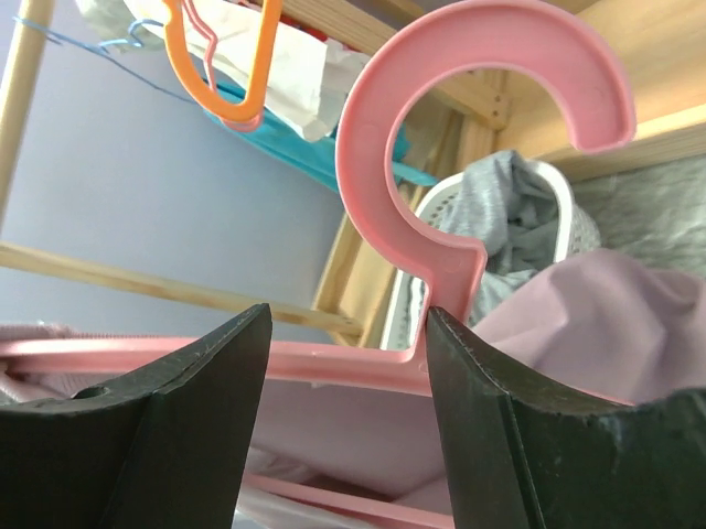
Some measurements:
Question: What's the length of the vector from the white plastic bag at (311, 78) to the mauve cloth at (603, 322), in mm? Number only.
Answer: 333

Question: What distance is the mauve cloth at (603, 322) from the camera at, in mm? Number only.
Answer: 358

